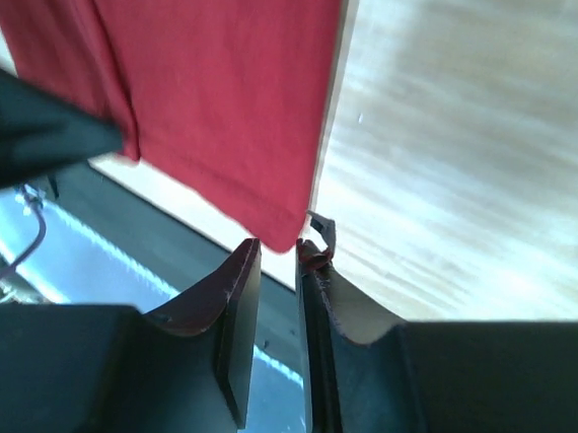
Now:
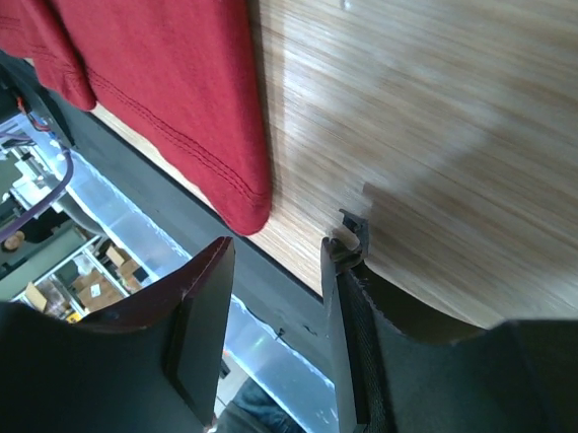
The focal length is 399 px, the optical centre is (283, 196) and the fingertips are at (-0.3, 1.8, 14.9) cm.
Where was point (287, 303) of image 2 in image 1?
[277, 313]
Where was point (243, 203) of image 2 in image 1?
[283, 228]
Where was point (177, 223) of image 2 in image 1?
[170, 259]
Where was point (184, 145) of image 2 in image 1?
[233, 190]
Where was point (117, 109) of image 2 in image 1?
[163, 164]
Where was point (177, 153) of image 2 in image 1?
[224, 197]
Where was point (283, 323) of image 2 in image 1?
[270, 334]
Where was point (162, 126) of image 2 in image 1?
[214, 177]
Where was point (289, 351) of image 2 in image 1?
[268, 364]
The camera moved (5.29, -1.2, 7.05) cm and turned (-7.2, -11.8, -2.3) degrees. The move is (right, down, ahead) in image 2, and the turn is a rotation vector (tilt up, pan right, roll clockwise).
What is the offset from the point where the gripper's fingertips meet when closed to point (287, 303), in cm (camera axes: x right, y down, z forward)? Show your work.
Same point in image 1: (277, 313)
Lens distortion: small
Corrected for the turn = (277, 313) rotated by (7.2, 11.8, 2.3) degrees = (355, 263)
Disparity in x = 355 - 287 = 68 px
Pixels from centre = 355 - 283 = 72 px
Depth = (focal length · move right - pixels from centre · move ahead) / disparity = (399 · 5.29 - 72 · 7.05) / 68 = (2110.71 - 507.6) / 68 = 1603.11 / 68 = 23.6 cm
Right of the camera = (x - centre x) · depth / focal length = (287 - 283) · 23.6 / 399 = 0.2 cm
Down from the camera = (y - centre y) · depth / focal length = (303 - 196) · 23.6 / 399 = 6.3 cm
From the fingertips = (right, down, depth) - fingertips = (0.2, 6.3, 23.6) - (-0.3, 1.8, 14.9) = (0.5, 4.5, 8.7) cm
Would the fingertips close on that exact spot? no
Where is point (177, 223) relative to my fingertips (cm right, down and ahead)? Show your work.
Same point in image 1: (170, 259)
Lens distortion: small
Corrected for the turn = (170, 259) rotated by (7.2, 11.8, 2.3) degrees = (255, 204)
Disparity in x = 255 - 177 = 78 px
Pixels from centre = 255 - 283 = -28 px
Depth = (focal length · move right - pixels from centre · move ahead) / disparity = (399 · 5.29 - (-28) · 7.05) / 78 = (2110.71 - (-197.4)) / 78 = 2308.11 / 78 = 29.6 cm
Right of the camera = (x - centre x) · depth / focal length = (177 - 283) · 29.6 / 399 = -7.9 cm
Down from the camera = (y - centre y) · depth / focal length = (223 - 196) · 29.6 / 399 = 2.0 cm
From the fingertips = (right, down, depth) - fingertips = (-7.9, 2.0, 29.6) - (-0.3, 1.8, 14.9) = (-7.6, 0.2, 14.7) cm
Would the fingertips close on that exact spot? no
